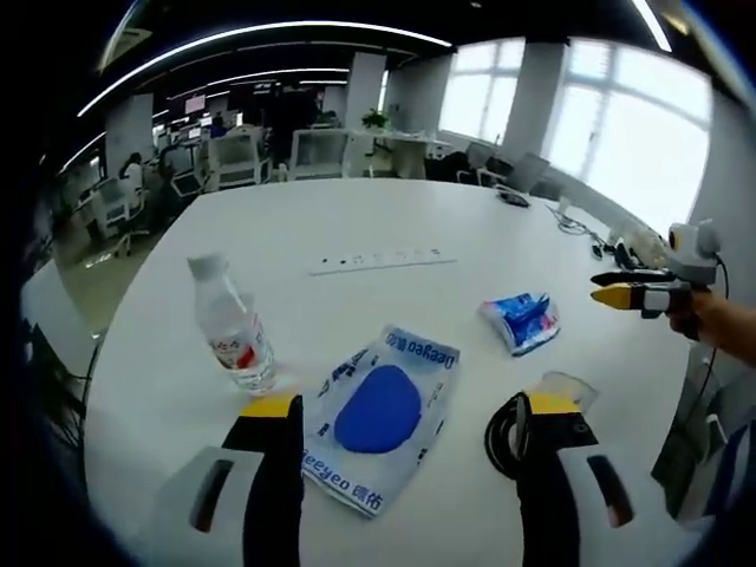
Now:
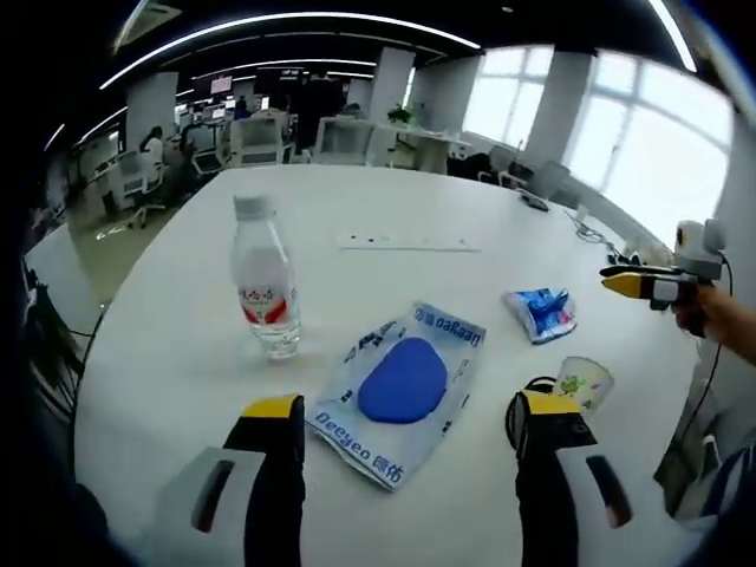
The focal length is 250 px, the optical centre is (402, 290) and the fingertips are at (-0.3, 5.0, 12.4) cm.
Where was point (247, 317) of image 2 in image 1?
[221, 363]
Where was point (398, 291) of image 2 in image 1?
[371, 314]
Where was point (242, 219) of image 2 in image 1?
[198, 280]
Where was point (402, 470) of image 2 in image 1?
[381, 498]
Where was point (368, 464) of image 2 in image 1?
[348, 494]
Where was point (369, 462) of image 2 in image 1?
[348, 492]
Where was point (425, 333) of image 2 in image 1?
[398, 359]
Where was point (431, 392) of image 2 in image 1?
[406, 419]
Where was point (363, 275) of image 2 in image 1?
[335, 302]
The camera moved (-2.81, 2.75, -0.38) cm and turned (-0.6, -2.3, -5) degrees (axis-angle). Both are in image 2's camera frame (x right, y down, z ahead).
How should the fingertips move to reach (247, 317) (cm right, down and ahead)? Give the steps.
Same point in image 1: (221, 363)
Lens distortion: too large to triangulate
Depth by eye ≈ 19.0 cm
Right of the camera ≈ -13.7 cm
Down from the camera ≈ 2.3 cm
Offset = (right, down, depth) - fingertips = (-13.7, 2.3, 19.0) - (-0.3, 5.0, 12.4) = (-13.4, -2.7, 6.6) cm
Between the fingers? no
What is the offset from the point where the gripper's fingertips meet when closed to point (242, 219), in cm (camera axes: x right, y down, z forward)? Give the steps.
Same point in image 1: (198, 280)
Lens distortion: too large to triangulate
Depth by eye ≈ 14.5 cm
Right of the camera ≈ -11.3 cm
Down from the camera ≈ -5.1 cm
Offset = (right, down, depth) - fingertips = (-11.3, -5.1, 14.5) - (-0.3, 5.0, 12.4) = (-11.0, -10.1, 2.1) cm
Between the fingers? no
